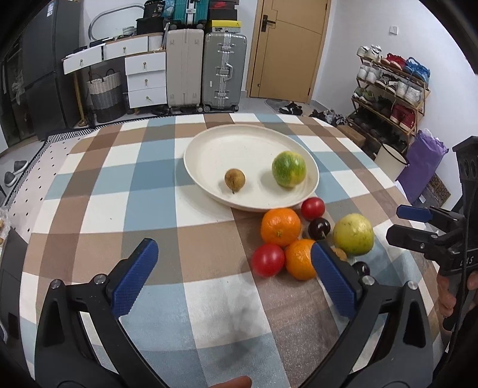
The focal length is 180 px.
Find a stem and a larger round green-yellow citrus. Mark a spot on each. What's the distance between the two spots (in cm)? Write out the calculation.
Stem: pixel (233, 191), depth ~ 23.3 cm
Larger round green-yellow citrus: pixel (288, 169), depth ~ 22.0 cm
Offset in the image plane ~ 7.4 cm
Depth offset = 23.3 - 22.0 = 1.3 cm
Straight-line distance = sqrt(offset in the image plane**2 + depth offset**2) = sqrt(7.4**2 + 1.3**2) = 7.5 cm
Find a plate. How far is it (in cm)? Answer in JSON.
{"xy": [209, 149], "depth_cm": 29.7}
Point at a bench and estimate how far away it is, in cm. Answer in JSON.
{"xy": [90, 209], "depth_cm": 19.3}
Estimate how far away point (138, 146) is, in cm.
30.2
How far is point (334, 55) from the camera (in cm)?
167.4
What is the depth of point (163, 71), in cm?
124.2
